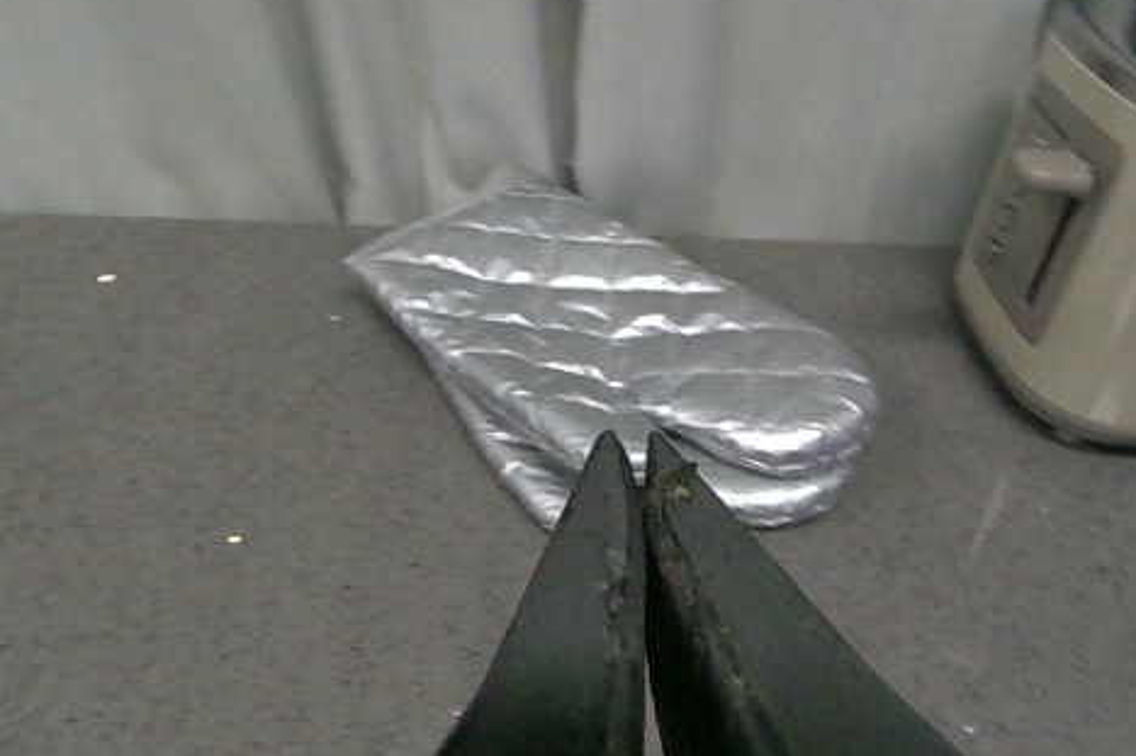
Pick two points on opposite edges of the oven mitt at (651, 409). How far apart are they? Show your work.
Physical span ~ 28.2 cm
Endpoints: (359, 250), (831, 507)
Span in the image = sqrt((831 - 359)**2 + (507 - 250)**2) = 537 px
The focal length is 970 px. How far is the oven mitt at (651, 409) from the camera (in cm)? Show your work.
Distance from the camera = focal length * physical span / span in the image = 970 * 28.2 / 537 = 50.9 cm
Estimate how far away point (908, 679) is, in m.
0.38
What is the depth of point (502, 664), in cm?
6.7
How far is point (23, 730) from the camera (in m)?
0.35
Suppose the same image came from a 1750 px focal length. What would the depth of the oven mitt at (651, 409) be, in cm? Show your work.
Distance from the camera = focal length * physical span / span in the image = 1750 * 28.2 / 537 = 91.9 cm
